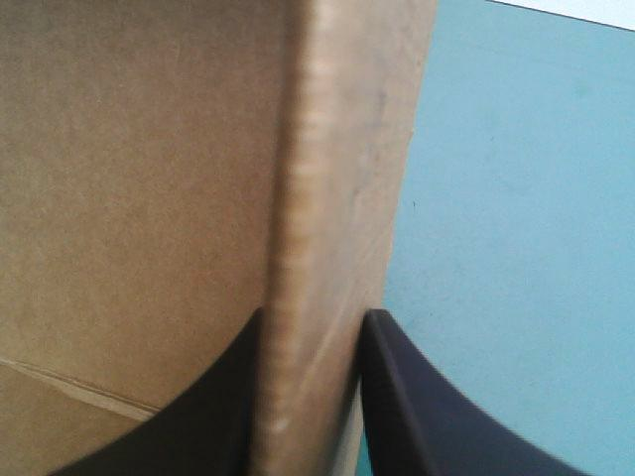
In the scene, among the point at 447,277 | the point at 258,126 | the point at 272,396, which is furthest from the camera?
the point at 447,277

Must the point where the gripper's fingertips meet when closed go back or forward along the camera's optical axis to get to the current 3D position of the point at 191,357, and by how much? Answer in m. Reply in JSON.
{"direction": "forward", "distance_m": 0.046}

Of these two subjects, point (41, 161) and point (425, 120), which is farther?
point (425, 120)

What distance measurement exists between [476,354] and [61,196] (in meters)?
0.300

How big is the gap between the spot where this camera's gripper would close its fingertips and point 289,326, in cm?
4.6

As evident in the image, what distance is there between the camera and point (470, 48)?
0.444m

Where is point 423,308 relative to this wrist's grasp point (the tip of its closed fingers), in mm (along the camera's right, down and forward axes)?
(80, 39, 250)

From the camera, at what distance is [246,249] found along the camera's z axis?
0.157 meters

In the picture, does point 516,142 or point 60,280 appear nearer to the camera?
point 60,280

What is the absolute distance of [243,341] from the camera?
99 mm

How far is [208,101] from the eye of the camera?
153 mm

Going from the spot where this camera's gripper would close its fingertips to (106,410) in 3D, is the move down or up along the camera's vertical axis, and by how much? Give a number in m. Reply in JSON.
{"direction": "down", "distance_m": 0.037}

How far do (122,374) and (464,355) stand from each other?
26.1 centimetres

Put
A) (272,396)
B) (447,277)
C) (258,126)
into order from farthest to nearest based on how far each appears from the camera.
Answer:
(447,277) > (258,126) > (272,396)

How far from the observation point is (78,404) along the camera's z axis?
17.7 centimetres

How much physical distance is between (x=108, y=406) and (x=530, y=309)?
0.990ft

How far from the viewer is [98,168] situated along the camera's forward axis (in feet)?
0.533

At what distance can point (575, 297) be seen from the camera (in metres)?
0.368

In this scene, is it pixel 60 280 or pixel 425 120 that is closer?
pixel 60 280

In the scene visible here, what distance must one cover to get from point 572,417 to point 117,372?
311 mm

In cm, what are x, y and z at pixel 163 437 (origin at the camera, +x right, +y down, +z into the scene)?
(-2.1, 3.0, 6.7)

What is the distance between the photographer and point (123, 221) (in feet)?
0.538

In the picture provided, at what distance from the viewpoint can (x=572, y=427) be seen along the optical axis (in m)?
0.340

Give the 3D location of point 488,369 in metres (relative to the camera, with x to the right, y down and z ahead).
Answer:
(0.124, 0.111, 0.356)

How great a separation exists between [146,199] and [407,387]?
0.362 feet

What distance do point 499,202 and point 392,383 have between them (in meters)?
0.340

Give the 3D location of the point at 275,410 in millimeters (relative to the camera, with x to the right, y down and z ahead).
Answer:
(-7, 32, 80)
